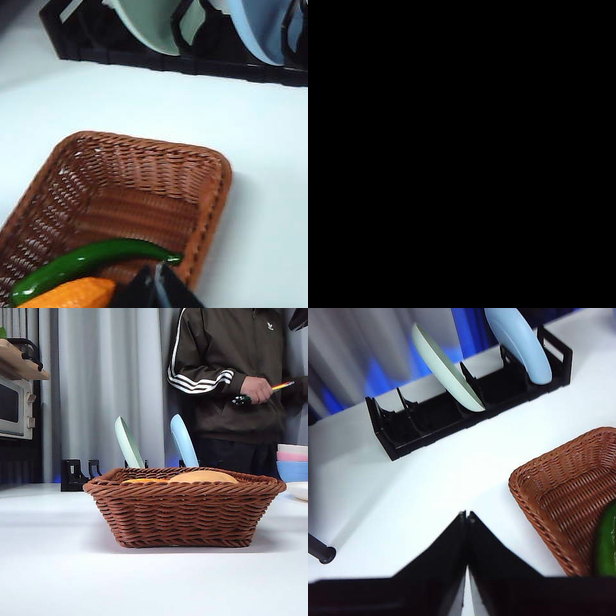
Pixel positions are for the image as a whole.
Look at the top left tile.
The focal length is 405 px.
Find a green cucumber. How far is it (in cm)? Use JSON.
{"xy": [89, 262], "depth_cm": 37.6}
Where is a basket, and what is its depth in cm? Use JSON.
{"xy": [130, 168], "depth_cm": 44.2}
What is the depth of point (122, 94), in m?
0.577
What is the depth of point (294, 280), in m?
0.371
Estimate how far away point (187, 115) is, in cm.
52.4
